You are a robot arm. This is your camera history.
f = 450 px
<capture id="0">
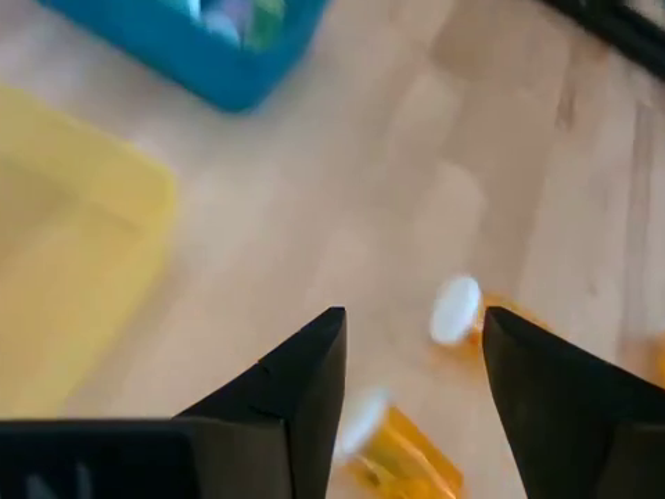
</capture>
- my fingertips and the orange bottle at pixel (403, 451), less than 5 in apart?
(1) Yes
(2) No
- 2
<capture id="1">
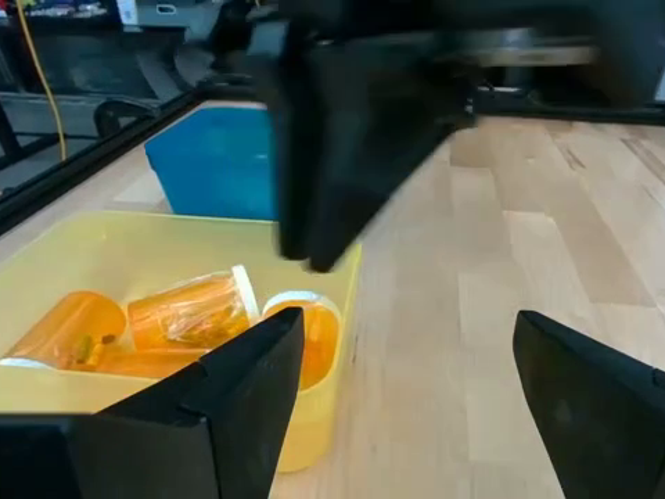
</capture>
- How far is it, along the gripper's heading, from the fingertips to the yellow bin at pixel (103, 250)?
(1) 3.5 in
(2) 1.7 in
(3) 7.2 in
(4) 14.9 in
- 3
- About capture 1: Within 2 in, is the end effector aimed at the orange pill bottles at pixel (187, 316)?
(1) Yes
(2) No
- 2
